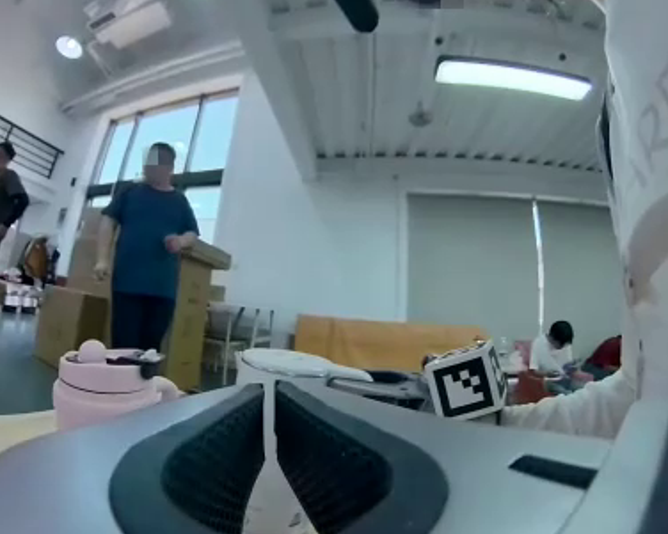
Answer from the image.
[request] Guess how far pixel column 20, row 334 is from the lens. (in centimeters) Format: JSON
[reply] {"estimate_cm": 169.5}
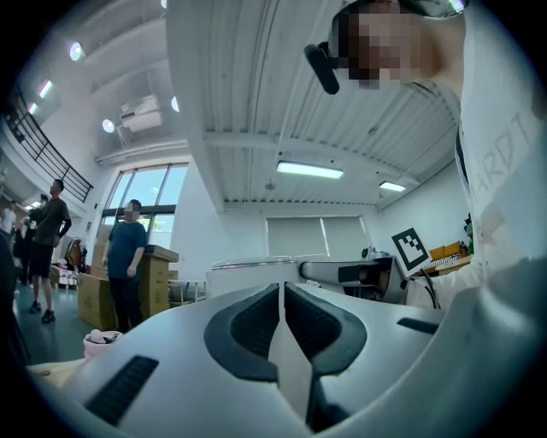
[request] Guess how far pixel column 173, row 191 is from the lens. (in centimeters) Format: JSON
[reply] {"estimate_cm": 325.2}
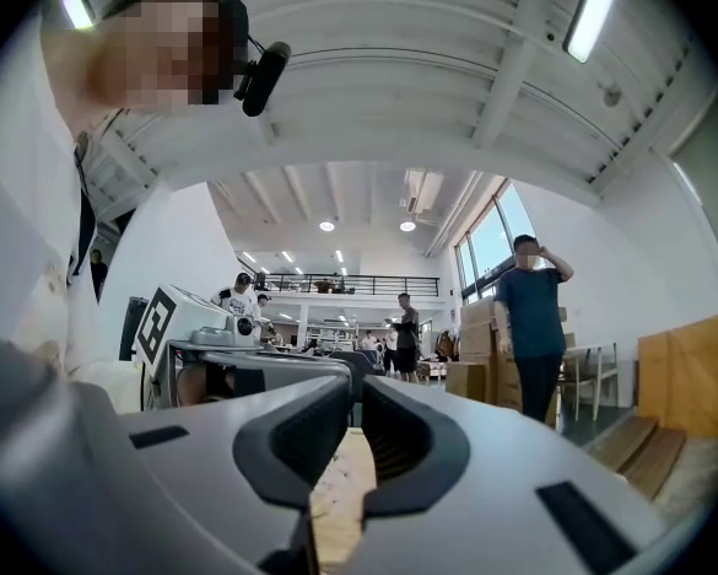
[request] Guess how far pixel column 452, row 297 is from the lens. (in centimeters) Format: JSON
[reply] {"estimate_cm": 596.0}
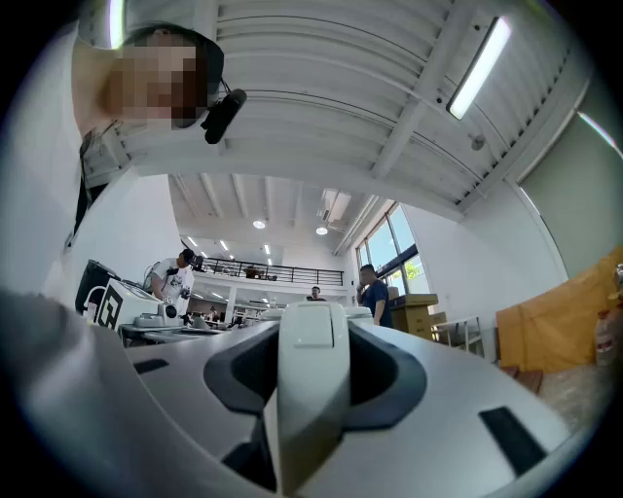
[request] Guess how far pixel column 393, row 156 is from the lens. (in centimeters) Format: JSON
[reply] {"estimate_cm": 135.0}
